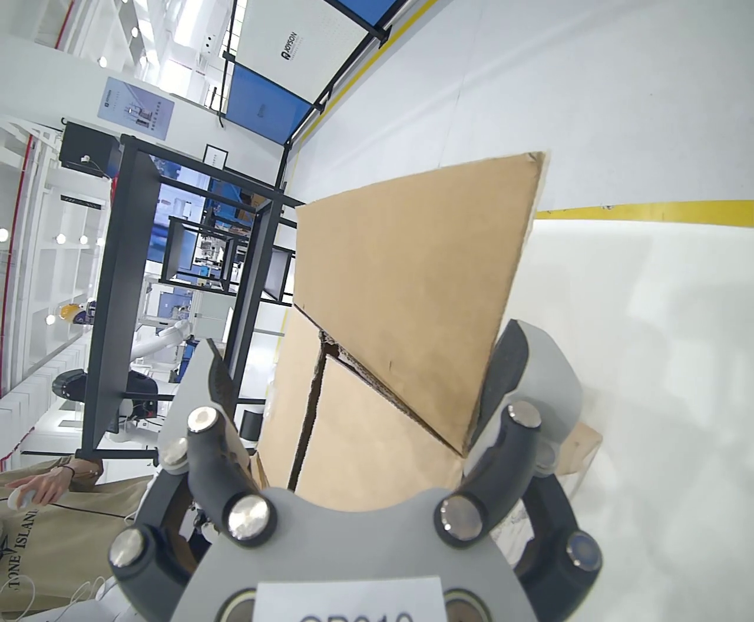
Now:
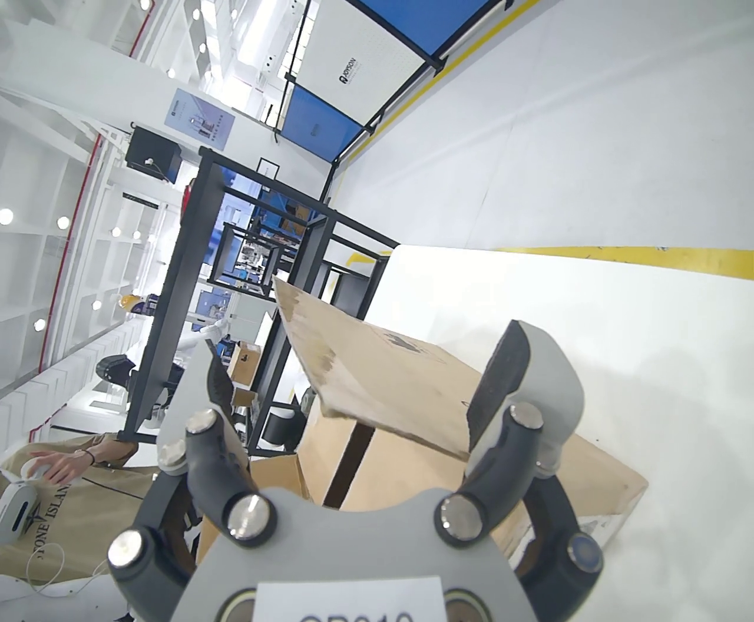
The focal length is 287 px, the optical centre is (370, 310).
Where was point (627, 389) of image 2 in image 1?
[571, 345]
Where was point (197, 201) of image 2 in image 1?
[125, 195]
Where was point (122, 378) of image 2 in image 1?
[80, 394]
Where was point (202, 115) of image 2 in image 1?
[139, 104]
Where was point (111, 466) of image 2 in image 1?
[78, 488]
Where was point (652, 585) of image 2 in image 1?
[612, 547]
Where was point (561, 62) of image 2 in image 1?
[506, 25]
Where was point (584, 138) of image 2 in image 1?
[532, 101]
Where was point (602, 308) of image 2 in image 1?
[543, 264]
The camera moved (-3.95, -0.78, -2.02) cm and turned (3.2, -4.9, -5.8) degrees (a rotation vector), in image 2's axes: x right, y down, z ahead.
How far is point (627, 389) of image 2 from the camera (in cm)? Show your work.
In image 1: (571, 345)
Lens distortion: too large to triangulate
Estimated depth: about 23.1 cm
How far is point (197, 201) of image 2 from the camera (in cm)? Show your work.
In image 1: (125, 195)
Lens distortion: too large to triangulate
Estimated depth: about 67.9 cm
